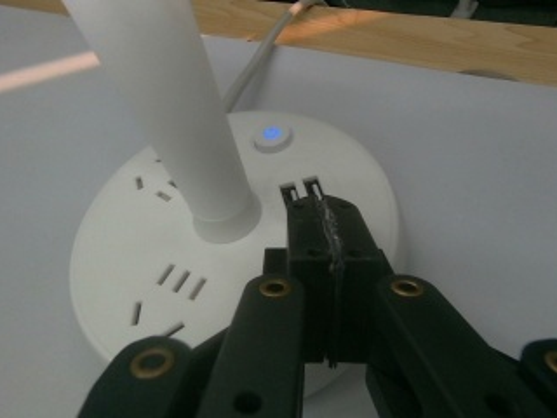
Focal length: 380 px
1. To move the white pole at [141, 33] onto the spot where the little blue-lit button at [272, 138] is, which way and how far in camera left/right, up/down and forward/back? Give it in centimeters.
right 2.3 centimetres, down 0.6 centimetres and forward 7.8 centimetres
2. So the gripper opens to 3 centimetres. Is the little blue-lit button narrow enough for it?
yes
